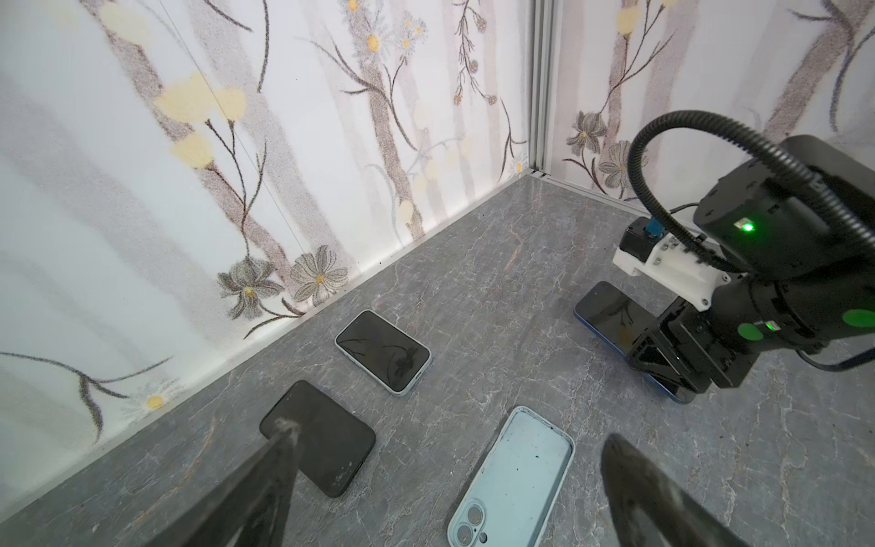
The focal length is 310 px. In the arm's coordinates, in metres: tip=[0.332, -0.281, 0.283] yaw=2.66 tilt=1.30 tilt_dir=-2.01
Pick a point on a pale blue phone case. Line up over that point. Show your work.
Pale blue phone case: pixel (508, 500)
Spot straight below the gripper: below the image
Gap right in the image ≈ 0.028 m
Gap up in the image ≈ 0.046 m
Image right, in the arm's axes = (cos(yaw), sin(yaw)) = (cos(2.66), sin(2.66)) = (-0.886, 0.463)
Image up, in the arm's axes = (-sin(yaw), cos(yaw)) = (-0.463, -0.886)
Move = gap right · image right + gap up · image up = 0.028 · (-0.886, 0.463) + 0.046 · (-0.463, -0.886) = (-0.046, -0.028) m
New position = tip + move = (0.332, -0.281) + (-0.046, -0.028) = (0.286, -0.309) m
Length of the move = √((-0.046)² + (-0.028)²) = 0.054 m
Lined up to begin with (within 0.02 m)? 0.054 ≥ 0.02, so no
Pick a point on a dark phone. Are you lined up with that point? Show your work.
Dark phone: pixel (335, 441)
Spot straight below the gripper: below the image
Gap right in the image ≈ -0.169 m
Gap up in the image ≈ 0.108 m
Image right, in the arm's axes = (cos(yaw), sin(yaw)) = (cos(2.66), sin(2.66)) = (-0.886, 0.463)
Image up, in the arm's axes = (-sin(yaw), cos(yaw)) = (-0.463, -0.886)
Move = gap right · image right + gap up · image up = -0.169 · (-0.886, 0.463) + 0.108 · (-0.463, -0.886) = (0.100, -0.174) m
New position = tip + move = (0.332, -0.281) + (0.100, -0.174) = (0.432, -0.455) m
Length of the move = √(0.100² + (-0.174)²) = 0.201 m
Lined up (within 0.02 m)? 0.201 ≥ 0.02, so no
